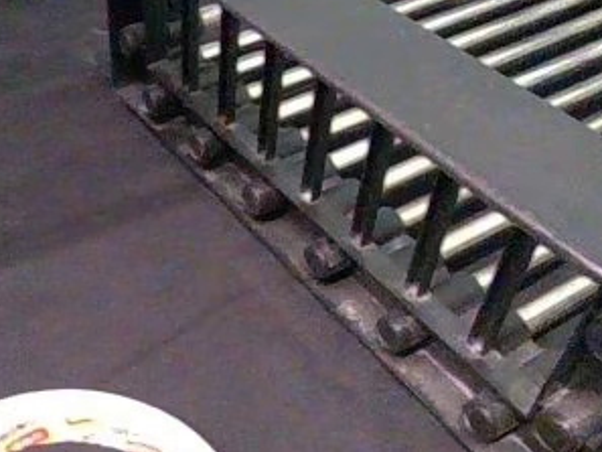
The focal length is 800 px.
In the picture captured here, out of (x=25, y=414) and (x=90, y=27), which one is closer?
(x=25, y=414)

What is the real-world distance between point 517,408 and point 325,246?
0.07 meters

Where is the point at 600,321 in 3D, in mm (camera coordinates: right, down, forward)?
(55, 18, 159)

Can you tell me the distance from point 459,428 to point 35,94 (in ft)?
0.69

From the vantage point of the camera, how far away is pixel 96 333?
0.739ft

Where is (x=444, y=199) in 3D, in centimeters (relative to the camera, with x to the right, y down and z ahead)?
(3.3, -0.6, 19.5)

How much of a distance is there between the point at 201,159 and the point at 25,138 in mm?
72

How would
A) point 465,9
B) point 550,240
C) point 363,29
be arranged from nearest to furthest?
point 550,240 < point 363,29 < point 465,9

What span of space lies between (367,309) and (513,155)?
0.09 metres

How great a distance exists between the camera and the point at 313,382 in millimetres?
219

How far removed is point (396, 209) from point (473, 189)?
0.360 ft

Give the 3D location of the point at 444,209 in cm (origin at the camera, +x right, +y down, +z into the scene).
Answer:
(3.3, -0.3, 19.7)

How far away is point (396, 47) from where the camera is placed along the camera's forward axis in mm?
179

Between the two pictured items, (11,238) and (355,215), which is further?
(11,238)

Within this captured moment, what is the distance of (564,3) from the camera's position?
362 mm

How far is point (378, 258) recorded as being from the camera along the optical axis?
0.740 ft

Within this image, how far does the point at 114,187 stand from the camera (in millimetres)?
274

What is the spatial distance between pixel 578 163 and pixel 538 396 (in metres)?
0.06

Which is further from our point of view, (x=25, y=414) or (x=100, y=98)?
(x=100, y=98)

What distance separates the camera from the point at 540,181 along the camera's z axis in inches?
5.80

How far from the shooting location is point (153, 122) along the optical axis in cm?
29.7

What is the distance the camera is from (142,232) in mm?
258

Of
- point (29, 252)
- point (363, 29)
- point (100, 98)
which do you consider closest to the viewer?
point (363, 29)
